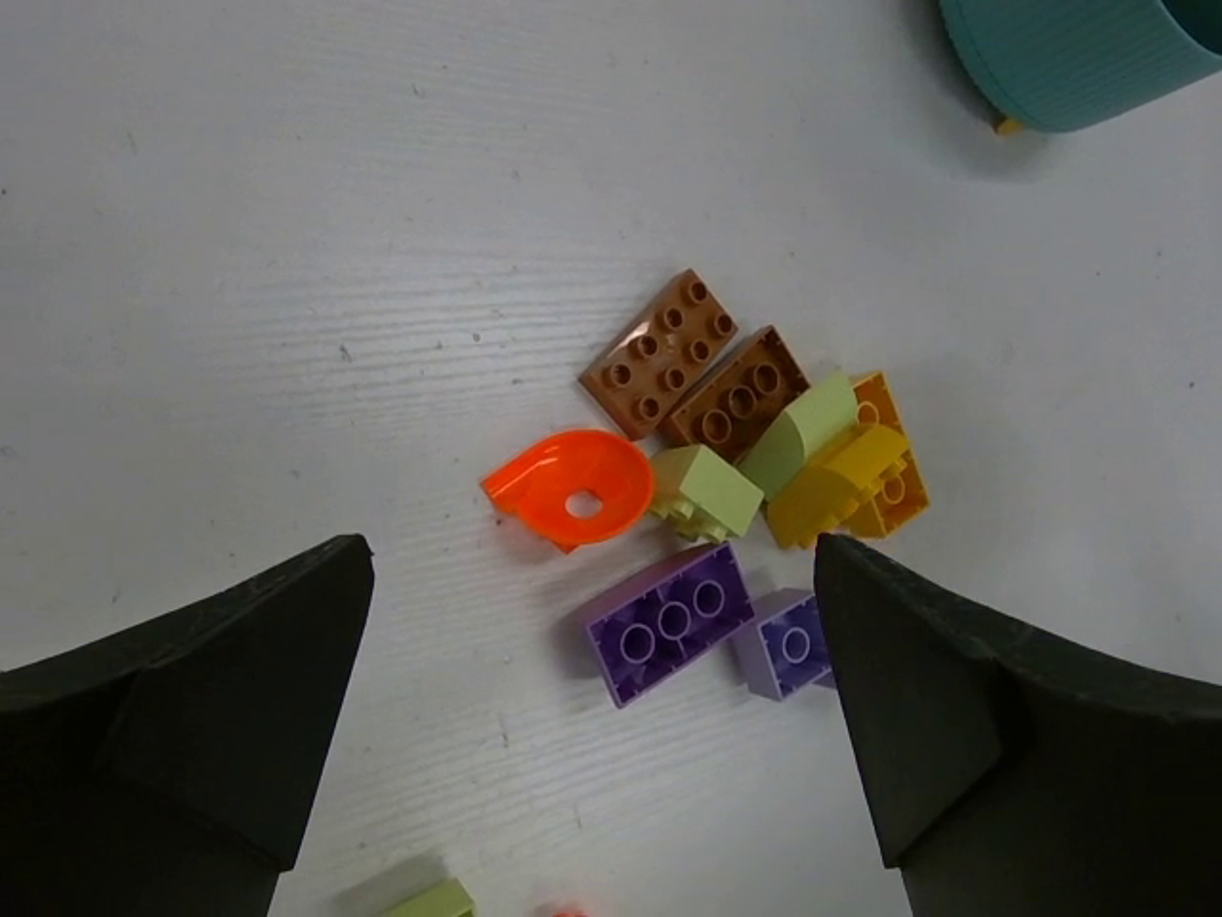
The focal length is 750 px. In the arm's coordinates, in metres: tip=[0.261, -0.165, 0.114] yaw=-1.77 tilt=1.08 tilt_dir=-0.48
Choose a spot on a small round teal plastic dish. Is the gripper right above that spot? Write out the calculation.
Small round teal plastic dish: at (1058, 65)
Spot straight below the gripper: (448, 556)
Offset right in the image ≈ 0.262 m
Offset up in the image ≈ 0.222 m
Image right, in the arm's axes = (cos(yaw), sin(yaw)) = (cos(-1.77), sin(-1.77)) = (-0.198, -0.980)
Image up, in the arm's axes = (-sin(yaw), cos(yaw)) = (0.980, -0.198)
Move = offset right × image right + offset up × image up = 0.262 × (-0.198, -0.980) + 0.222 × (0.980, -0.198) = (0.166, -0.301) m
Target = tip + move = (0.261, -0.165) + (0.166, -0.301) = (0.427, -0.466) m
Length of the move = √(0.166² + (-0.301)²) = 0.344 m
Lined up (within 0.02 m)? 0.344 ≥ 0.02, so no
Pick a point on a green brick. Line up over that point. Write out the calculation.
Green brick: at (701, 495)
Spot straight below the gripper: (448, 556)
Offset right in the image ≈ 0.078 m
Offset up in the image ≈ 0.021 m
Image right, in the arm's axes = (cos(yaw), sin(yaw)) = (cos(-1.77), sin(-1.77)) = (-0.198, -0.980)
Image up, in the arm's axes = (-sin(yaw), cos(yaw)) = (0.980, -0.198)
Move = offset right × image right + offset up × image up = 0.078 × (-0.198, -0.980) + 0.021 × (0.980, -0.198) = (0.005, -0.081) m
Target = tip + move = (0.261, -0.165) + (0.005, -0.081) = (0.266, -0.246) m
Length of the move = √(0.005² + (-0.081)²) = 0.081 m
Lined up already (within 0.02 m)? 0.081 ≥ 0.02, so no
